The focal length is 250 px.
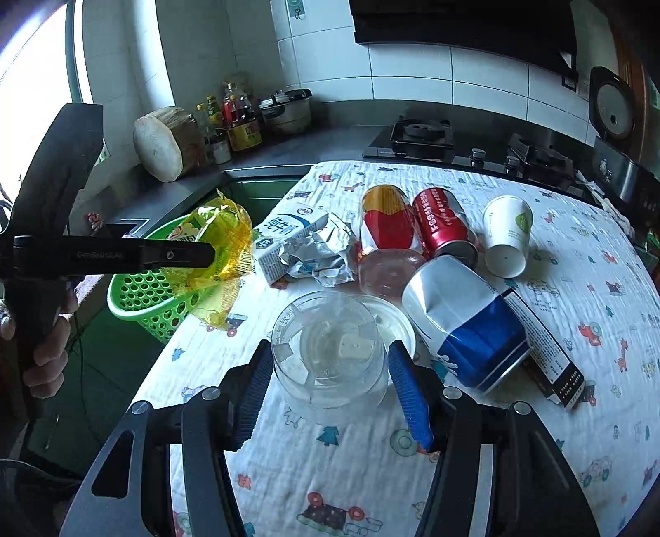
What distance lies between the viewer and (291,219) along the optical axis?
0.305 meters

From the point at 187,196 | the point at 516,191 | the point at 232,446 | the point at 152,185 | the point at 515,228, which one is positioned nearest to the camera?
the point at 232,446

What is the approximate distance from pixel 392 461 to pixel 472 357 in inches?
3.64

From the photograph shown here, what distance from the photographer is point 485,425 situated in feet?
0.197

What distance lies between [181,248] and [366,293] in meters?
0.170

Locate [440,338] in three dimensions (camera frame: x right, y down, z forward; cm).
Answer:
(8.0, 4.1, 16.7)

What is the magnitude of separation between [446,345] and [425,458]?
0.282 ft

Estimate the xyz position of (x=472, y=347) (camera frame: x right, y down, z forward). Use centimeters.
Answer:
(9.7, 4.5, 14.8)

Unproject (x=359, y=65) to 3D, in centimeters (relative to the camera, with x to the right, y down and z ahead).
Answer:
(12.1, -86.8, 74.1)

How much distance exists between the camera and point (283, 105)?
0.777m

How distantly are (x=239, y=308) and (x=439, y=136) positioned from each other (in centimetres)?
73.8

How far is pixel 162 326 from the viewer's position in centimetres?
30.8

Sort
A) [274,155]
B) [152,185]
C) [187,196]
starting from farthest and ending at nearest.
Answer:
1. [152,185]
2. [274,155]
3. [187,196]

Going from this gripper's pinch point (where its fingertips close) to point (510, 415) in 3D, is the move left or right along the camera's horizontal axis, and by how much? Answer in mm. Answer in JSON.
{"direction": "right", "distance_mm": 57}

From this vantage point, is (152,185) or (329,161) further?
(152,185)

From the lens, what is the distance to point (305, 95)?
69.8 cm

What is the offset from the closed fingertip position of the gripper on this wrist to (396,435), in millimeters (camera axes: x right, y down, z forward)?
(48, 77, 29)

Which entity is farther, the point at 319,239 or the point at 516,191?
the point at 516,191

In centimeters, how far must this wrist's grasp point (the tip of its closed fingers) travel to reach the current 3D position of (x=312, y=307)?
2.8

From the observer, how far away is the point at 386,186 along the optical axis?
29.1 cm

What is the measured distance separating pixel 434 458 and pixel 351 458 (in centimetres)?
6.1

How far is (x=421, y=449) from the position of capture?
0.480 ft

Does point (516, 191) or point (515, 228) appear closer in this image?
point (515, 228)

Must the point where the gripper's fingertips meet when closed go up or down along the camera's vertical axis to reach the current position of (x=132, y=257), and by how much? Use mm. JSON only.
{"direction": "up", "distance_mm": 48}

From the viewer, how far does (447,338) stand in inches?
6.38

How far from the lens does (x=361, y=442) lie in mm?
158

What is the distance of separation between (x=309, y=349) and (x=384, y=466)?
108 millimetres
